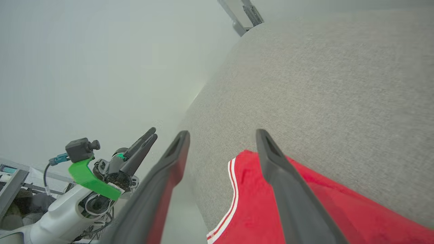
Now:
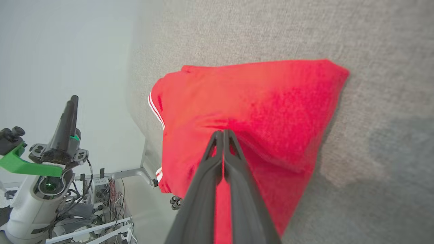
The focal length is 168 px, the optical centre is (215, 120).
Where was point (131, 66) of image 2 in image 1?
[201, 120]
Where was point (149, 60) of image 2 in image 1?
[228, 127]
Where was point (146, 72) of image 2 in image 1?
[222, 136]
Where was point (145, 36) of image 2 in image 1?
[229, 104]
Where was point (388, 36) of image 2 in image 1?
out of view
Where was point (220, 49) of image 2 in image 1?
[333, 162]
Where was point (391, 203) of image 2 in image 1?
out of view
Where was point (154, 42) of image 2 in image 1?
[241, 115]
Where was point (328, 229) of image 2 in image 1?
out of view
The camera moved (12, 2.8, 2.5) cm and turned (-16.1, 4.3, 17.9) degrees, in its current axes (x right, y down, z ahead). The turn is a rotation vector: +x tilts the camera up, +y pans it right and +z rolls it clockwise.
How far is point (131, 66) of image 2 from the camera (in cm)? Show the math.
In image 1: (201, 120)
Lens distortion: small
Without the rotation = (201, 120) rotated by (16.1, -4.3, -17.9) degrees = (181, 79)
Parallax in x = 181 - 131 = 50 px
Pixels from centre = 181 - 215 = -34 px
Depth = (focal length * move right - pixels from centre * move ahead) / parallax = (168 * 12 - (-34) * 2.5) / 50 = (2016 - (-85)) / 50 = 2101 / 50 = 42.0 cm
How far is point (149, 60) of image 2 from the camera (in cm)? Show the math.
In image 1: (228, 127)
Lens distortion: small
Without the rotation = (228, 127) rotated by (16.1, -4.3, -17.9) degrees = (210, 77)
Parallax in x = 210 - 149 = 61 px
Pixels from centre = 210 - 215 = -5 px
Depth = (focal length * move right - pixels from centre * move ahead) / parallax = (168 * 12 - (-5) * 2.5) / 61 = (2016 - (-12.5)) / 61 = 2028.5 / 61 = 33.3 cm
